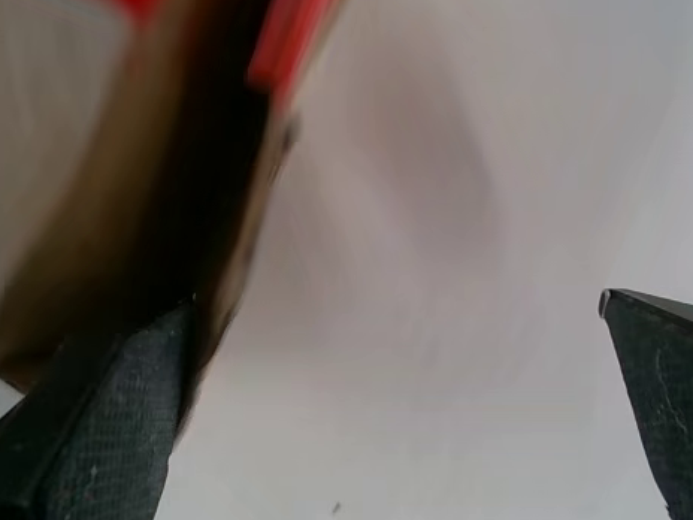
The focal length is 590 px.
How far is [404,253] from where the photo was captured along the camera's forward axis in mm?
137

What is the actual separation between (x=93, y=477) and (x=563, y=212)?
11.4 centimetres

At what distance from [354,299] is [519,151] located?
0.170 feet

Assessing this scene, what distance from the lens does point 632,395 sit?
0.093m

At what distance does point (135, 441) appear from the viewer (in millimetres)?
76

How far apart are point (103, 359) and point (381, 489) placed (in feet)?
0.302

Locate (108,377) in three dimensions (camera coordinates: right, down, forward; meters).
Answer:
(-0.028, 0.014, 0.070)

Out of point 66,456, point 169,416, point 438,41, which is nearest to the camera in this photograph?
point 66,456

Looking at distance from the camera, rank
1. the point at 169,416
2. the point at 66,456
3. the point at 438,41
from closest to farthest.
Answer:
the point at 66,456 → the point at 169,416 → the point at 438,41

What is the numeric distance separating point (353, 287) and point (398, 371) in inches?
0.91

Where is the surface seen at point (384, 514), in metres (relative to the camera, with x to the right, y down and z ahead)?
(0.009, 0.062, 0.144)

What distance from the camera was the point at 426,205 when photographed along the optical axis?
0.446 feet

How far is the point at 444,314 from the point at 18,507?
10.0cm

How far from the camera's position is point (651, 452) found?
0.086 m

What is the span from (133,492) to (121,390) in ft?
0.046

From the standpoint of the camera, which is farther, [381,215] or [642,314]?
[381,215]

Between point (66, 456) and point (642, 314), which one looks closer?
point (66, 456)

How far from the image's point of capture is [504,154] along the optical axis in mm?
136

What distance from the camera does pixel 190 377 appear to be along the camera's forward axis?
0.092 meters

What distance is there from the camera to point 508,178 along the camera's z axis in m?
0.137

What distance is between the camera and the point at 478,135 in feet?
0.443

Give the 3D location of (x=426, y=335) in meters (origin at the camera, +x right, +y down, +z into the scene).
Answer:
(0.019, 0.018, 0.140)

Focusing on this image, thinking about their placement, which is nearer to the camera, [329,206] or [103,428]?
[103,428]
